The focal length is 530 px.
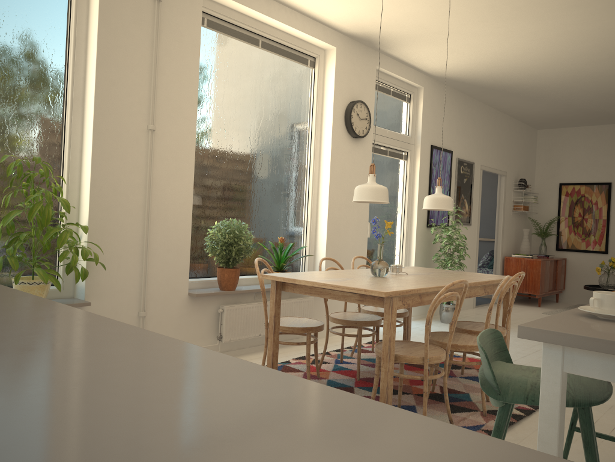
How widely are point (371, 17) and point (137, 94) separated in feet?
7.33

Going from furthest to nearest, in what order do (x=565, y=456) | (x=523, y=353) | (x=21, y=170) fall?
(x=523, y=353) → (x=21, y=170) → (x=565, y=456)

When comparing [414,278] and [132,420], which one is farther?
[414,278]

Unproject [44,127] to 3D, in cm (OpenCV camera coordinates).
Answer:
(-160, -60, 325)

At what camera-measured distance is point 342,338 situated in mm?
4056

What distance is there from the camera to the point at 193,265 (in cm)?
412

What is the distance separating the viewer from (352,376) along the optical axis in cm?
377

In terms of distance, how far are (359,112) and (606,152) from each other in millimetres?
5378

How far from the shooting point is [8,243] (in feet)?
10.2

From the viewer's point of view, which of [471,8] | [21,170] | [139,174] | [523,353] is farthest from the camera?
[523,353]

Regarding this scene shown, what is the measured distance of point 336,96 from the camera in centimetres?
507

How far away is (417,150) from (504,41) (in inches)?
63.2

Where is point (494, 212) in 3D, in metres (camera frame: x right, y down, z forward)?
(3.40, -0.27, 9.67)

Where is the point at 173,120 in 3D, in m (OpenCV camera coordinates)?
(-0.94, -0.75, 3.73)

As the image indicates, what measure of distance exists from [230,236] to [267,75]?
1546mm

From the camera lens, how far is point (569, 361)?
1224 mm

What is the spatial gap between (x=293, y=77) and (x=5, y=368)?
15.2ft

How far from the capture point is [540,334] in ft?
3.91

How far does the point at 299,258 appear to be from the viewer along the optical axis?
16.5ft

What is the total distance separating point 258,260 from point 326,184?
5.58 ft

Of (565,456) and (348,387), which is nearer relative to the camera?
(565,456)

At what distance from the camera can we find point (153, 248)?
365 centimetres

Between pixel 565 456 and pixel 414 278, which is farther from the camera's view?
pixel 414 278
